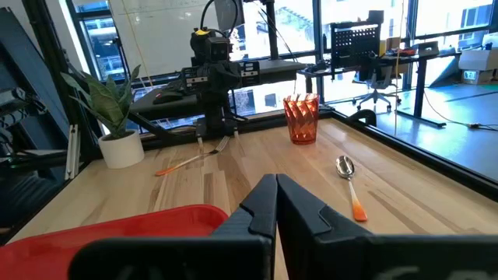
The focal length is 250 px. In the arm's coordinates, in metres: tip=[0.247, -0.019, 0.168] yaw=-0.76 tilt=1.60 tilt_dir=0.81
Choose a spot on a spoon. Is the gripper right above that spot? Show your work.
Spoon: at (345, 166)
Going straight down, the gripper lands: below the picture
Offset right in the picture ≈ 0.142 m
Offset up in the picture ≈ 0.342 m
Picture right, in the arm's axes = (cos(yaw), sin(yaw)) = (cos(-0.76), sin(-0.76)) = (0.725, -0.689)
Picture up, in the arm's axes = (-sin(yaw), cos(yaw)) = (0.689, 0.725)
Move = offset right × picture right + offset up × picture up = 0.142 × (0.725, -0.689) + 0.342 × (0.689, 0.725) = (0.339, 0.150) m
Target = tip + move = (0.247, -0.019) + (0.339, 0.150) = (0.586, 0.131) m
Length of the move = √(0.339² + 0.150²) = 0.371 m
Lined up (within 0.02 m)? 0.371 ≥ 0.02, so no
